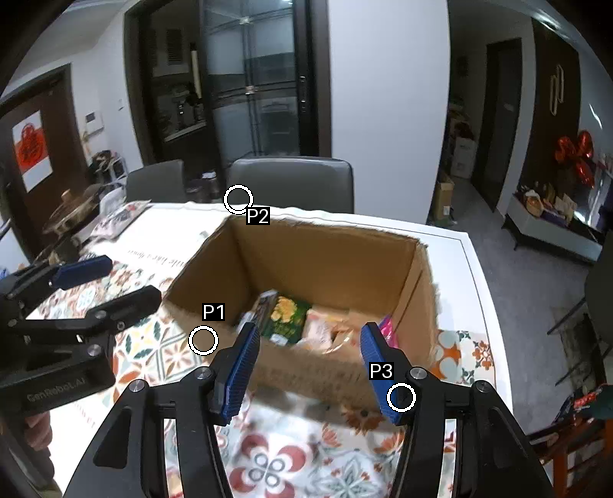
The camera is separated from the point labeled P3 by 6.7 cm.
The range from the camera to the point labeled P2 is 65.3 cm.
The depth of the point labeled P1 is 19.5 cm.
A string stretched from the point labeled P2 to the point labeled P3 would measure 67.6 cm.
